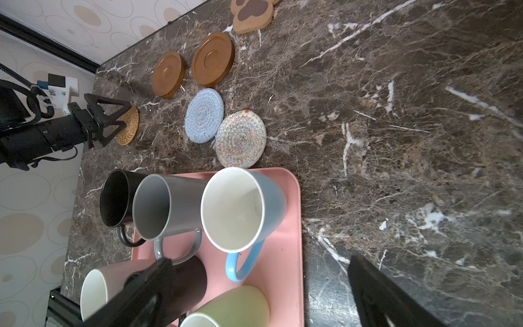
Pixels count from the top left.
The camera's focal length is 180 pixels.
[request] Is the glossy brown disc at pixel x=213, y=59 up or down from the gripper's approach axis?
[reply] Up.
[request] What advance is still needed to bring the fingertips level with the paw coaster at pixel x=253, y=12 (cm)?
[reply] 37.7cm.
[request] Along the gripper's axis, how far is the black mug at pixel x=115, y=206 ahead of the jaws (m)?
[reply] 0.199m.
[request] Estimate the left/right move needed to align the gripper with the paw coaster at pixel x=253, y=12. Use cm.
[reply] Left by 1.0cm.
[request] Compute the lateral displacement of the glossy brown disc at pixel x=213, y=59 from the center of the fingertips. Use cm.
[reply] Left by 9.6cm.
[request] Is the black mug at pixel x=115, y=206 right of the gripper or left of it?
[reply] Left.
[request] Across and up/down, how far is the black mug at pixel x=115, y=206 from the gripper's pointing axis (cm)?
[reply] Left by 25.7cm / down by 12.4cm.
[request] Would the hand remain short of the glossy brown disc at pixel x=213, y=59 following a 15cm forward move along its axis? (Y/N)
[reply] Y.
